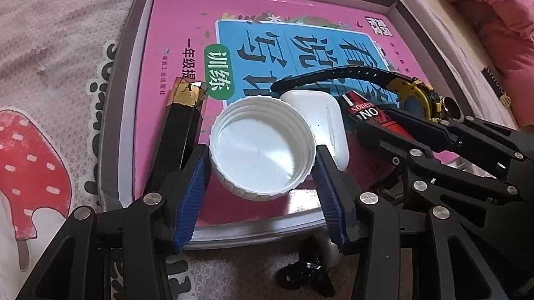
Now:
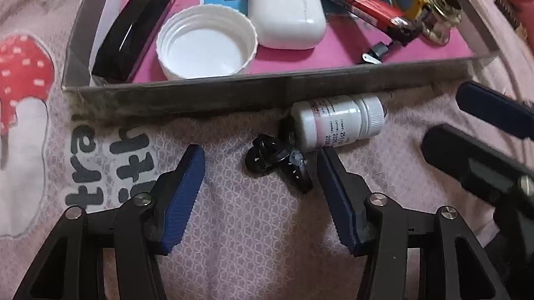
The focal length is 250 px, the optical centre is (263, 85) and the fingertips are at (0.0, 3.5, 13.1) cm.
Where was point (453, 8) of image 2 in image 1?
[454, 118]
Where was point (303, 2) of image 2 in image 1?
[331, 135]
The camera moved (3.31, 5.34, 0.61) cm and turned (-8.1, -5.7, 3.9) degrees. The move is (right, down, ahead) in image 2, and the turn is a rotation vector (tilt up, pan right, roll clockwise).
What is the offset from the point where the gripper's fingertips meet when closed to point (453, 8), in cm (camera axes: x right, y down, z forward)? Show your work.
Same point in image 1: (454, 118)
Lens distortion: too large to triangulate
Depth ~ 14.5 cm
Right of the camera ~ 14.7 cm
Down from the camera ~ -6.0 cm
From the fingertips = (right, down, depth) - fingertips = (14.7, -6.0, 14.5) - (0.0, 3.5, 13.1) = (14.7, -9.5, 1.4) cm
If I closed now, would that point be between the fingertips? no
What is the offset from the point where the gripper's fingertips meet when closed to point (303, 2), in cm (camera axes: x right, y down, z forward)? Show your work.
Same point in image 1: (331, 135)
Lens distortion: too large to triangulate
Depth ~ 13.5 cm
Right of the camera ~ 2.3 cm
Down from the camera ~ -4.7 cm
From the fingertips = (right, down, depth) - fingertips = (2.3, -4.7, 13.5) - (0.0, 3.5, 13.1) = (2.3, -8.2, 0.4) cm
If I closed now, would that point be between the fingertips? no
